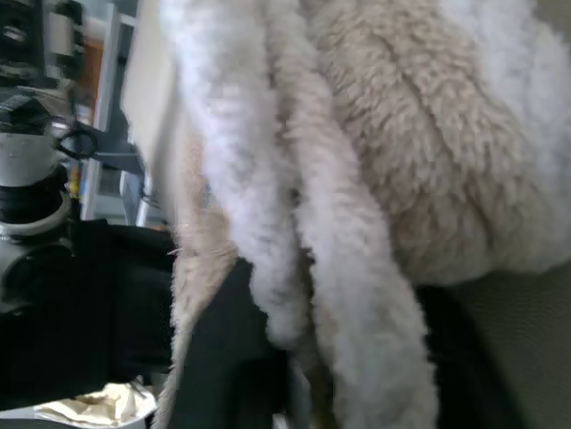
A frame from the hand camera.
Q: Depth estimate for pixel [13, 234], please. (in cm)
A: 29.9 cm
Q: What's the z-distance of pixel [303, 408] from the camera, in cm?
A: 6.3 cm
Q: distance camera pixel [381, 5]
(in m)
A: 0.064 m
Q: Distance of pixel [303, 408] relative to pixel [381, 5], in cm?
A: 6.7 cm
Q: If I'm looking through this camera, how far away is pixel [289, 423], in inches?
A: 2.6 in
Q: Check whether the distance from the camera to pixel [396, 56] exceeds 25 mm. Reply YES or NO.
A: YES
